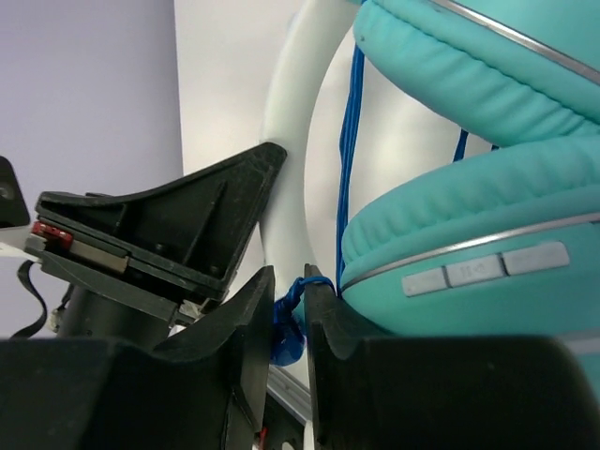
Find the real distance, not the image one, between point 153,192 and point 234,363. As the crow flies, point 153,192 to point 234,363 is 5.6 inches.
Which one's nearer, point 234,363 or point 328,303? Depth-wise, of point 234,363 and point 328,303, the nearer is point 234,363.
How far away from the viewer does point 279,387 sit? In camera coordinates, point 279,387 has a depth of 15.7 inches.
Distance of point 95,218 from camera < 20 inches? Yes
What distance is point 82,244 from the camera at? From the viewpoint of this photo, point 82,244 is 7.1 inches away.
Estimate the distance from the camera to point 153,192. Judging by eye, point 153,192 is 7.4 inches from the camera.
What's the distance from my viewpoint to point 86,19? Point 86,19 sits 21.0 inches from the camera.
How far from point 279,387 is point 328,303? The distance from point 328,303 to point 279,387 is 13.1 inches.
